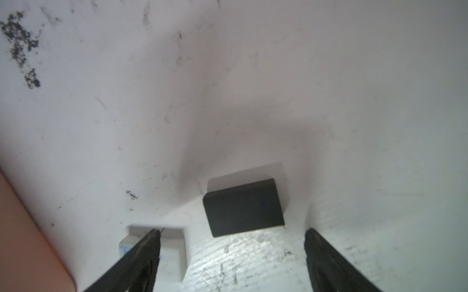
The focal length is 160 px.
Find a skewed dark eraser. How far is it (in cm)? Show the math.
Pixel: (242, 208)
Edge pixels: (207, 217), (279, 201)
Size in the image = sqrt((279 - 207)^2 + (217 - 201)^2) = 74 px
Actual size: about 4.4 cm
Distance from the camera = focal length * actual size / size in the image = 160 * 4.4 / 74 = 9.5 cm
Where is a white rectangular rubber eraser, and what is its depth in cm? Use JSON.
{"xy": [173, 258], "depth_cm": 11.6}
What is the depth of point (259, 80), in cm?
9.4
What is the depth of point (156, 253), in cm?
9.1
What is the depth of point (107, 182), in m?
0.117
